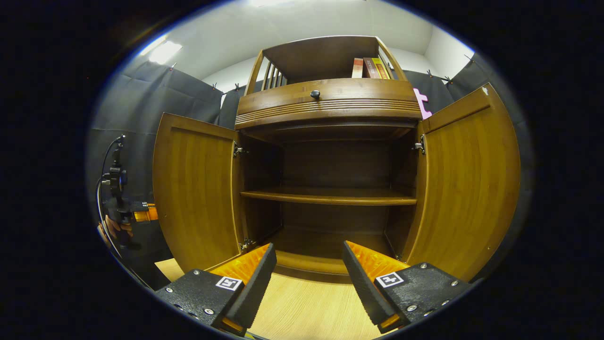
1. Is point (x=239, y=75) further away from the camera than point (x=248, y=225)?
yep
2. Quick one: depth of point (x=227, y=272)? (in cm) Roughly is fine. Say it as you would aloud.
eight centimetres
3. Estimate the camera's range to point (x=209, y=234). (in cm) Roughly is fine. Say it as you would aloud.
thirty-five centimetres
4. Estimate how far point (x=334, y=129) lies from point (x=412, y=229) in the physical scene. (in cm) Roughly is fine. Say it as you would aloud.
forty centimetres
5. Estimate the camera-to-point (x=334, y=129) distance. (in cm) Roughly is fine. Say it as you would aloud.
forty-two centimetres
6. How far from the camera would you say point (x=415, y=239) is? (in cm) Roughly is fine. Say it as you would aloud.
twenty-seven centimetres
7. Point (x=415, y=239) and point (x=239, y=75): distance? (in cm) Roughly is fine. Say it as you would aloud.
one hundred eighty-four centimetres
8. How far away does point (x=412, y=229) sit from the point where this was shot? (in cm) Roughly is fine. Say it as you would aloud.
thirty-one centimetres
